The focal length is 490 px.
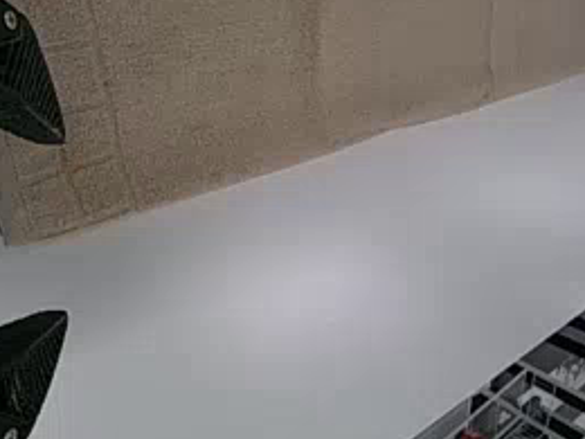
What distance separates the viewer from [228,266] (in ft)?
1.12

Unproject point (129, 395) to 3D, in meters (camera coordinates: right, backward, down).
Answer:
(-0.112, -0.321, 0.120)

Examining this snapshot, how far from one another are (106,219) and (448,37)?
303mm

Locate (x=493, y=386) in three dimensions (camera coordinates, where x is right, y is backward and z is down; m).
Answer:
(0.864, -2.196, 0.723)

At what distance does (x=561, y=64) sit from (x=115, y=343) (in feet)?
1.61

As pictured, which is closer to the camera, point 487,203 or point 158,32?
point 158,32

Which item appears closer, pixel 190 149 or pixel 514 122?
pixel 190 149

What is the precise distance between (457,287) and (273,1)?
0.37 m

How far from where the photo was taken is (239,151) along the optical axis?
31.0cm

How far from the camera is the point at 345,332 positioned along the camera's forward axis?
44.5 centimetres

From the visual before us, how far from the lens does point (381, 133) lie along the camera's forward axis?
1.281 ft

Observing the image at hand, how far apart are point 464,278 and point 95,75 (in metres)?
0.44

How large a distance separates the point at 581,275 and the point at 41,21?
2.516ft

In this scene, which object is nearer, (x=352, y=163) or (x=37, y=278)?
(x=37, y=278)

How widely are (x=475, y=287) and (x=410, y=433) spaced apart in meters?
0.18

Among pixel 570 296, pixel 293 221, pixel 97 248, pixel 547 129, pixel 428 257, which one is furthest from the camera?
pixel 570 296

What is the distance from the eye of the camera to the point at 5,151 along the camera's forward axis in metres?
0.22

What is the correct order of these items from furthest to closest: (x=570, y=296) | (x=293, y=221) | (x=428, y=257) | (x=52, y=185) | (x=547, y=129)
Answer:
(x=570, y=296)
(x=547, y=129)
(x=428, y=257)
(x=293, y=221)
(x=52, y=185)

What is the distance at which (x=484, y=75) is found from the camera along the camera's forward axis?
44.3 cm

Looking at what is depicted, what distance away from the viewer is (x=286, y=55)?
31.2 centimetres

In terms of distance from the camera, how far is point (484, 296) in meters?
0.58

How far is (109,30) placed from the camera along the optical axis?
0.24 m

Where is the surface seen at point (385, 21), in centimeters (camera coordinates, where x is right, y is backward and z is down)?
(6.6, -36.0, -14.2)
